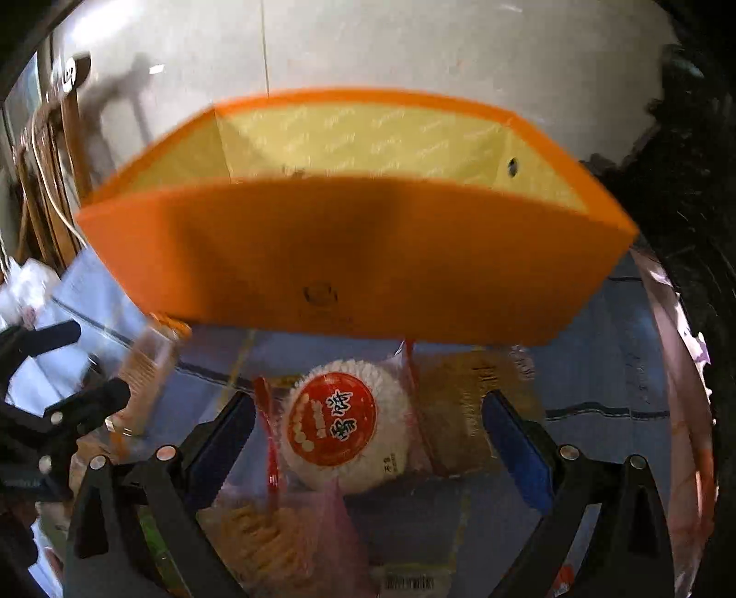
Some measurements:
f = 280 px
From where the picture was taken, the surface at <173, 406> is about 15.1 cm away.
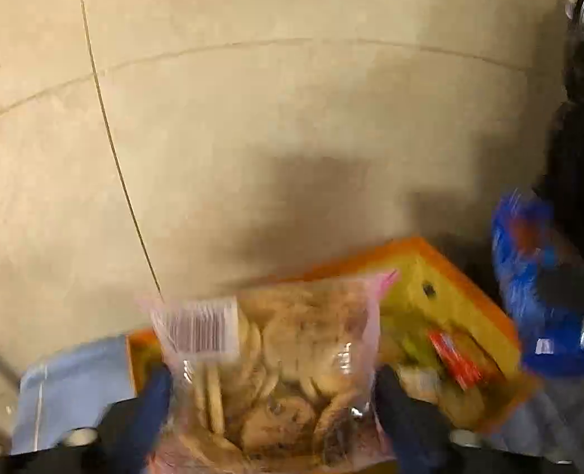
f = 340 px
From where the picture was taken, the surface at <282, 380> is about 10.0 cm away.
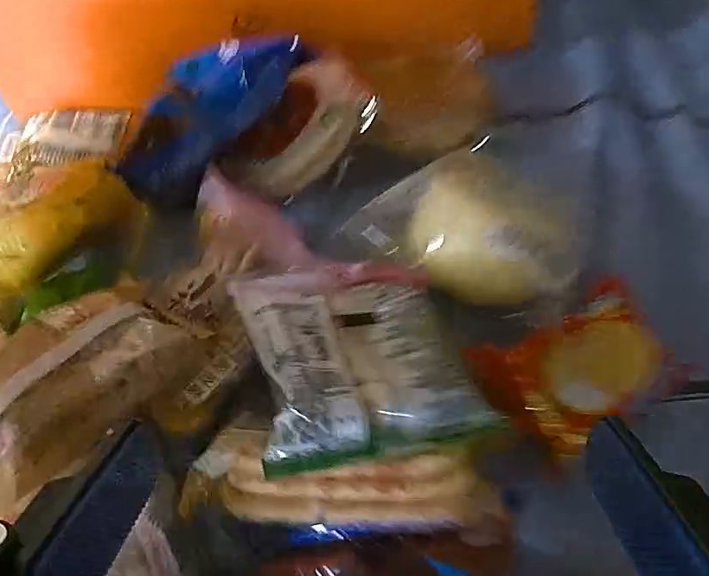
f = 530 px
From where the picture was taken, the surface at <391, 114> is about 24.0 cm away.
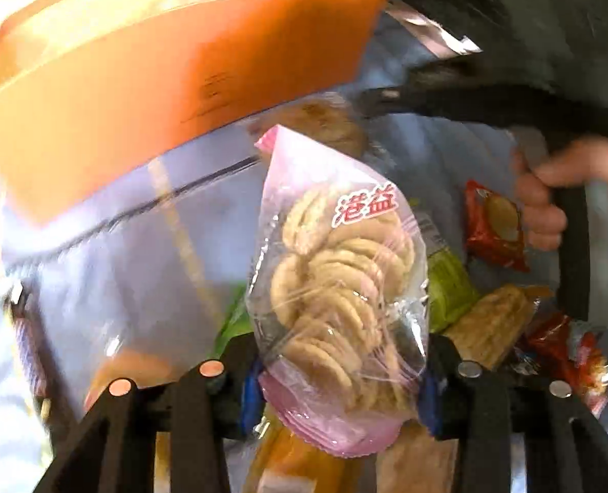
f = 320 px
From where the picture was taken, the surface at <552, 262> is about 20.5 cm away.
